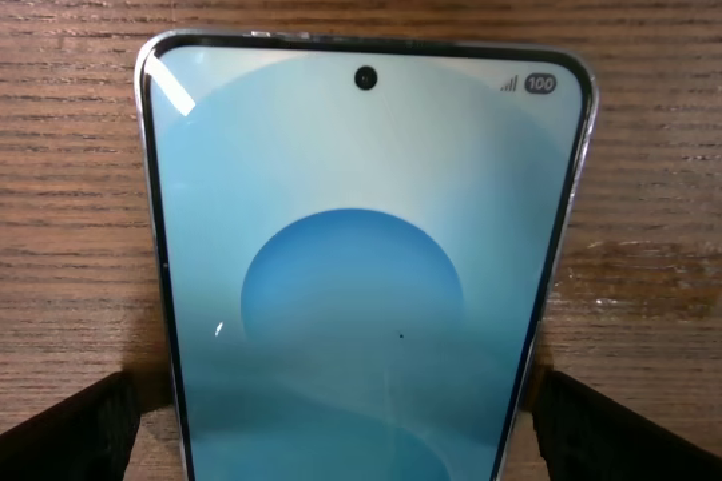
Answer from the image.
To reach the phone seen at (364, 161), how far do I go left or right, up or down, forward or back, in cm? 0.5 to the right, 5.2 up, 0.1 forward
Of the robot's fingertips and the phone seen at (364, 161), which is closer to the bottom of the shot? the robot's fingertips
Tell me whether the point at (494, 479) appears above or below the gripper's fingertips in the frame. below
